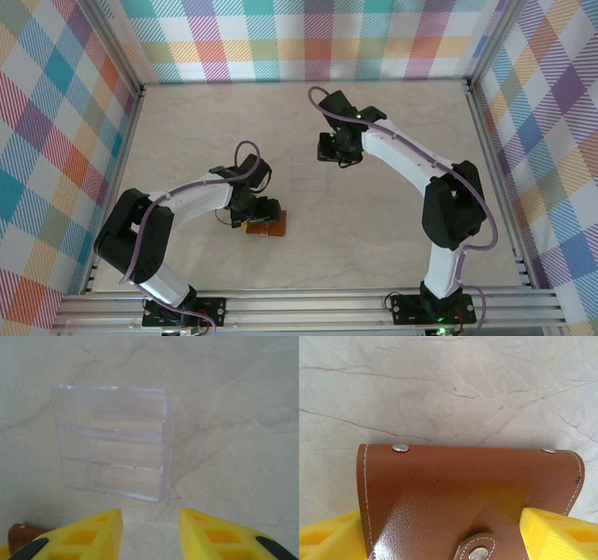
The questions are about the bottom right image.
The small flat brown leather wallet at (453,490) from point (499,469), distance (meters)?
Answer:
0.022 meters.
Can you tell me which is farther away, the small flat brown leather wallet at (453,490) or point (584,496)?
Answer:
Point (584,496).
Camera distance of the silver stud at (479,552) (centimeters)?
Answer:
9.1 centimeters.
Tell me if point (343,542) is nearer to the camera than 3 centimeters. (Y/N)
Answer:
N.
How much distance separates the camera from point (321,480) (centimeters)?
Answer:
8.4 centimeters.
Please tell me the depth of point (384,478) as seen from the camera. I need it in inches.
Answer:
2.7 inches.
